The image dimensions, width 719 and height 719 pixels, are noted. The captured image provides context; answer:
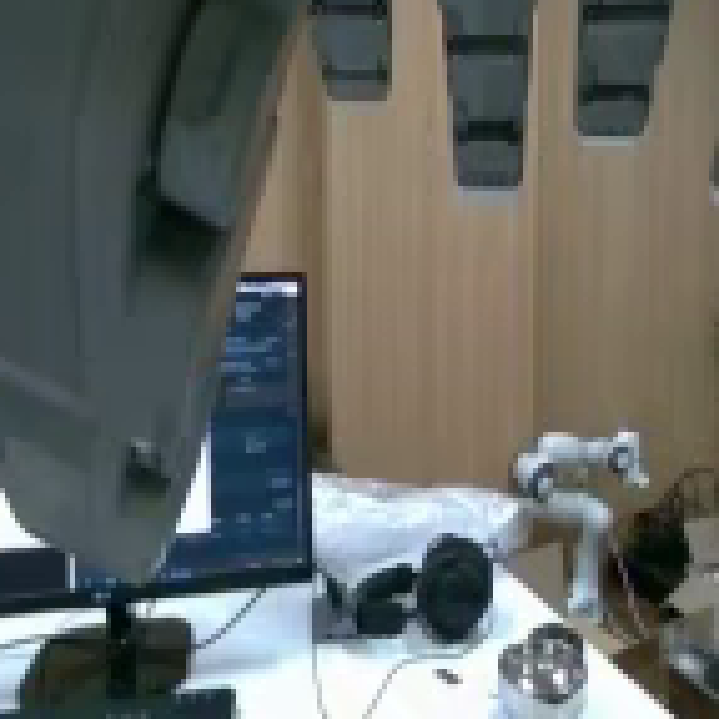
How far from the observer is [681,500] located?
10.733 ft

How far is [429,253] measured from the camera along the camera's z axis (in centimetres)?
265.6

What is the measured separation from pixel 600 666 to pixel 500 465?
1864mm

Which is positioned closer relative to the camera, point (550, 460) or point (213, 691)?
point (213, 691)

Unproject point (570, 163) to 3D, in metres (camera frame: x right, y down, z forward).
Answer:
(0.997, -0.698, 3.162)

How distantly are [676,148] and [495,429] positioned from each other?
1.565 m

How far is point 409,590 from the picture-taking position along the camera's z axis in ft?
3.563

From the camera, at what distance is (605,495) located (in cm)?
321.5

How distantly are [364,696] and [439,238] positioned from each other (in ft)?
6.347

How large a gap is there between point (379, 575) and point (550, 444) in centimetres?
170.7

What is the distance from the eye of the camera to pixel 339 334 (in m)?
2.563

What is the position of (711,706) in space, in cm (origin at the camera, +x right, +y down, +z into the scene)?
(106.2, 79.3, 197.4)

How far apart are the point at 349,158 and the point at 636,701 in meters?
1.966

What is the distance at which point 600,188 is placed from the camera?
3210mm

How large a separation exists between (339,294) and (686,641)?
1.468 m

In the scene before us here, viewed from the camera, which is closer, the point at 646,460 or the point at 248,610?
the point at 248,610

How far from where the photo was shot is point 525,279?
277.9 centimetres

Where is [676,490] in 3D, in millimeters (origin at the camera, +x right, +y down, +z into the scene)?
(1582, 494, 3293)

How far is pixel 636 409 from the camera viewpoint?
3.301 metres

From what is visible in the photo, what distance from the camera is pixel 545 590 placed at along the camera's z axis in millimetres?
2270

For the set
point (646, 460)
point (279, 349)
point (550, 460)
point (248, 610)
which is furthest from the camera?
point (646, 460)

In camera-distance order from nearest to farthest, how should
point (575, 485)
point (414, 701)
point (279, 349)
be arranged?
point (414, 701), point (279, 349), point (575, 485)

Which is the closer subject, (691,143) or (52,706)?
(52,706)
